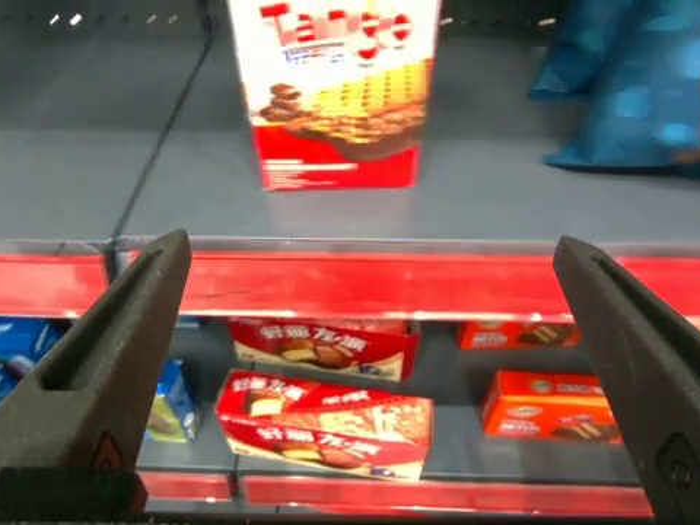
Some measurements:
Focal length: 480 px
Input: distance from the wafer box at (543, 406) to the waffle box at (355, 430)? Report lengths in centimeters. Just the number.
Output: 22
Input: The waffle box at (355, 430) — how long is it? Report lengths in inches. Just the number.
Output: 9
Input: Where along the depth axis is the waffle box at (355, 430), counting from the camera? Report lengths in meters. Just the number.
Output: 0.50
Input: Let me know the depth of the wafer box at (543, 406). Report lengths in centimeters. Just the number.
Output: 53
